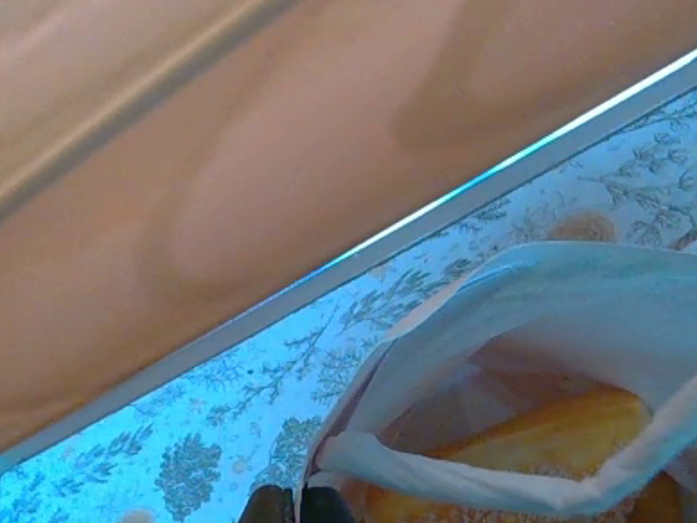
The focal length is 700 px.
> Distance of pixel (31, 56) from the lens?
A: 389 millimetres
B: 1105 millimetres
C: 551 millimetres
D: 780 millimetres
A
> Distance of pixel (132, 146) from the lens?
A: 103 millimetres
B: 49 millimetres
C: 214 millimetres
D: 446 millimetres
D
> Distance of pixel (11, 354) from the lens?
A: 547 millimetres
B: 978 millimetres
A
